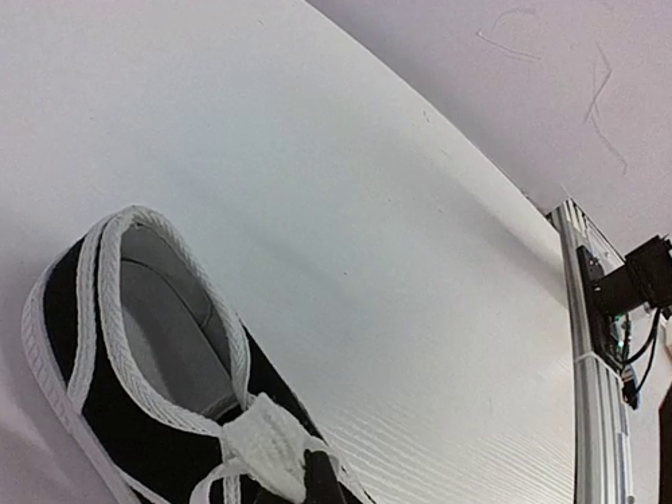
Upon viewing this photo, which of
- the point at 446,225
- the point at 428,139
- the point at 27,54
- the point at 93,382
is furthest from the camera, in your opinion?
the point at 428,139

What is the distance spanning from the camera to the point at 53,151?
0.741ft

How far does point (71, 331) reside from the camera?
0.138m

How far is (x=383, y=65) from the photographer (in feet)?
1.866

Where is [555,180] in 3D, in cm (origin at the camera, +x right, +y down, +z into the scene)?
(35.4, -11.1, 67.5)

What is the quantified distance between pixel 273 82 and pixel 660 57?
545mm

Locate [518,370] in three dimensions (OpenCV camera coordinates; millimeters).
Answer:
(170, 110, 396)

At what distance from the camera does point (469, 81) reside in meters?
0.604

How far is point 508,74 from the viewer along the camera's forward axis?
1.915ft

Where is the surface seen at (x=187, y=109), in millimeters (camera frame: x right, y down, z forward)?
(-107, -104, 310)

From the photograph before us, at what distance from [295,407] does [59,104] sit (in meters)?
0.233

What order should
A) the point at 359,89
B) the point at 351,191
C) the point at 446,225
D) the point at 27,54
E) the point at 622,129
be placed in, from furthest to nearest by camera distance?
the point at 622,129 → the point at 359,89 → the point at 446,225 → the point at 351,191 → the point at 27,54

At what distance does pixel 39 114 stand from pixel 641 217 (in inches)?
33.11

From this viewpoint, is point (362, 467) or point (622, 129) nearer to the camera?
point (362, 467)

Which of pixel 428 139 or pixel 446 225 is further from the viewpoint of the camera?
pixel 428 139

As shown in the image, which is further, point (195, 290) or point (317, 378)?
point (317, 378)

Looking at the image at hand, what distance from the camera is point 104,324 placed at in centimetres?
13.1

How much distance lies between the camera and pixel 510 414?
0.357 m

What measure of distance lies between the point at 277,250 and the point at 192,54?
0.191 metres

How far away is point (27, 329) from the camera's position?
15.5 centimetres

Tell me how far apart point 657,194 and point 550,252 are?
0.886 feet

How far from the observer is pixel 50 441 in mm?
158

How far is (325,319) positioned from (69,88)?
0.229 meters
